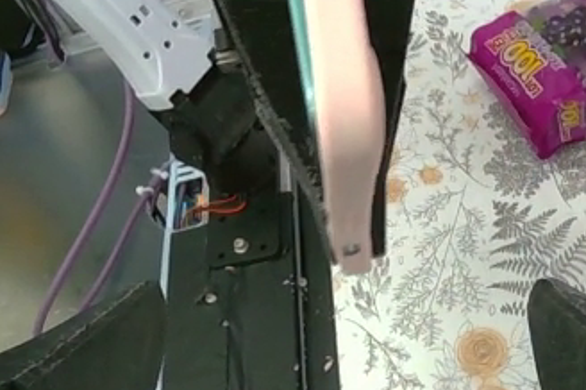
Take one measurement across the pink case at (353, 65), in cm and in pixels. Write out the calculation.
Real size ≈ 1.3 cm
Endpoints: (313, 70), (377, 63)
Apparent size = √((377 − 313)² + (70 − 63)²) = 64 px
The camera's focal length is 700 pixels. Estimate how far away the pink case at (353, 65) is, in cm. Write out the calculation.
Distance = focal length × real size ÷ apparent size = 700 × 1.3 ÷ 64 = 14.2 cm
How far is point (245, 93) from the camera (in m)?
0.58
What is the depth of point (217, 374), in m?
0.58
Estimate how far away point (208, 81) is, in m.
0.56
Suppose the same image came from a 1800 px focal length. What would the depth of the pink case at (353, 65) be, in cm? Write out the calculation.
Distance = focal length × real size ÷ apparent size = 1800 × 1.3 ÷ 64 = 36.6 cm
